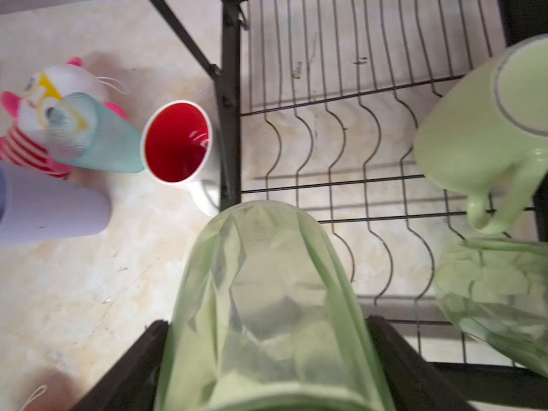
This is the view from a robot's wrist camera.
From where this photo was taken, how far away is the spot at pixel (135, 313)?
33.4 cm.
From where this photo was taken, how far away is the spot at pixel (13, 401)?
35.9 cm.
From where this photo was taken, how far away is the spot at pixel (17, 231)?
25.0 cm.
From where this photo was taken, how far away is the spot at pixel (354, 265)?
26.9 cm.
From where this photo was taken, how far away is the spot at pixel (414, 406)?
6.6 cm.
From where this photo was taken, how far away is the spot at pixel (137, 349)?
7.3 cm.
